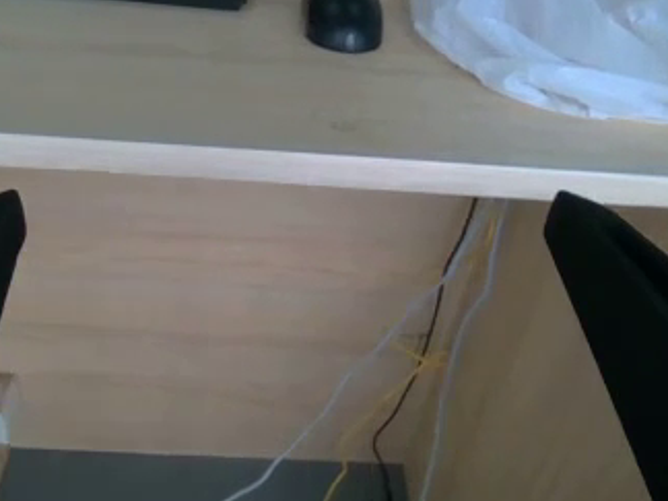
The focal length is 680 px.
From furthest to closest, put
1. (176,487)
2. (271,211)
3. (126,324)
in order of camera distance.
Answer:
(176,487)
(126,324)
(271,211)

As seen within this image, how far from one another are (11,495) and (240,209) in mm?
695

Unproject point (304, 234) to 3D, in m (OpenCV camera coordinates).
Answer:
(-0.045, -0.022, 0.972)

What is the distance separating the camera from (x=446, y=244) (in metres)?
1.00

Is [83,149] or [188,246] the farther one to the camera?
[188,246]

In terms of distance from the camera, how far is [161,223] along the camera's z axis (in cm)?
93.0

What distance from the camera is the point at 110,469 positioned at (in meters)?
1.22

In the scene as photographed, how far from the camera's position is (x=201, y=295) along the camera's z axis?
3.359 ft

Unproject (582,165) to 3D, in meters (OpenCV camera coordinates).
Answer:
(0.127, -0.044, 0.373)

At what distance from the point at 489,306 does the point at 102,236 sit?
547 millimetres

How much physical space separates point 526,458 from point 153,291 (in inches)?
21.93

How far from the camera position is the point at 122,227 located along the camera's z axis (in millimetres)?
927

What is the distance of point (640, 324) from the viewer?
4.30 inches

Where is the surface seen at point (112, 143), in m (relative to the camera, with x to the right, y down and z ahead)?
(-0.110, -0.053, 0.325)

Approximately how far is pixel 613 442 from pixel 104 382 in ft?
2.58

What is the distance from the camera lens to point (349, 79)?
0.42 m

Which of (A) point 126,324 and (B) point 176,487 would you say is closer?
(A) point 126,324

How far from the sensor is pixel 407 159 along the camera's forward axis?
0.35 meters

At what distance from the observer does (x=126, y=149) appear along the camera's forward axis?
0.33 metres

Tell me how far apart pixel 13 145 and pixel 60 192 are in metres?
0.60

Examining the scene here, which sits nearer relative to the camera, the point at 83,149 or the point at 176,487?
the point at 83,149

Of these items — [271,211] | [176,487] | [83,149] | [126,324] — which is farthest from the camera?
[176,487]

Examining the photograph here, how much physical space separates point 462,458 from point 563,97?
74.2 cm
